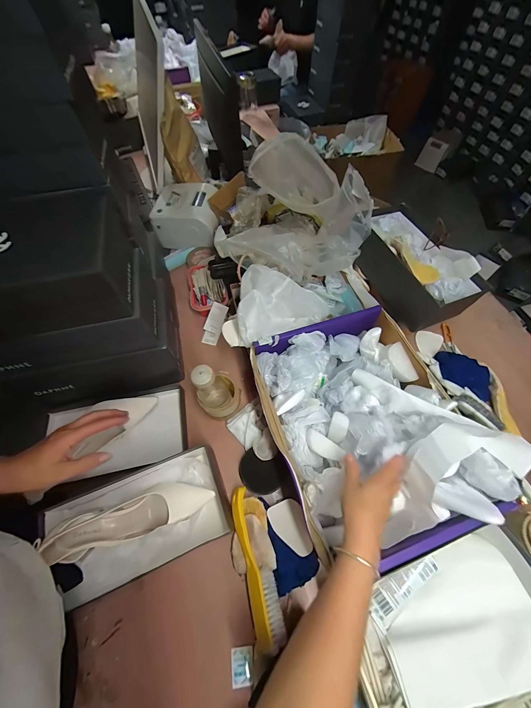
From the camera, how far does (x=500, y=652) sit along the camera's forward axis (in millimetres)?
377

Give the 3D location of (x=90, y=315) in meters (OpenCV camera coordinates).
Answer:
(-0.258, -0.057, 0.380)

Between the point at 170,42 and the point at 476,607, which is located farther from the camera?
the point at 170,42

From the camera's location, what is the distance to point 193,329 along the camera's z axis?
0.725m

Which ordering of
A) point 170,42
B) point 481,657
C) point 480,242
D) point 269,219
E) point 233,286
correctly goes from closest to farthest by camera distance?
1. point 481,657
2. point 233,286
3. point 269,219
4. point 170,42
5. point 480,242

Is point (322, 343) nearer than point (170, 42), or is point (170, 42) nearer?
point (322, 343)

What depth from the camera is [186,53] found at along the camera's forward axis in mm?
1381

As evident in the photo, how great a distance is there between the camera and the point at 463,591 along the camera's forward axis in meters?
0.428

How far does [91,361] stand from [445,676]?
0.740 meters

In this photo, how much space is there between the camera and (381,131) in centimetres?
175.3

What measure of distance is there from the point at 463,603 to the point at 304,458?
338 millimetres

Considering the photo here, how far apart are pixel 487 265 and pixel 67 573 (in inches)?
95.72

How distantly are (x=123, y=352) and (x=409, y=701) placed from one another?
2.250 feet

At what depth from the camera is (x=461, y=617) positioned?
408 millimetres

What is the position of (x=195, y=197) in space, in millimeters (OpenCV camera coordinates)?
(-210, -471, 774)

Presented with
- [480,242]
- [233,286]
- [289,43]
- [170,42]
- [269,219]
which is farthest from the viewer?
[480,242]

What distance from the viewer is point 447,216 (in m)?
2.057

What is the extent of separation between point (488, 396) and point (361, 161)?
68.45 inches

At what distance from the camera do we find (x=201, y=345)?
698 mm

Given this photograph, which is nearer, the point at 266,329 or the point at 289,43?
the point at 266,329

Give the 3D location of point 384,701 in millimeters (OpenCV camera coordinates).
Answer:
(176, 513, 381)

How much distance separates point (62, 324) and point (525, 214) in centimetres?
276.8

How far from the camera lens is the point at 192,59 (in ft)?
4.613
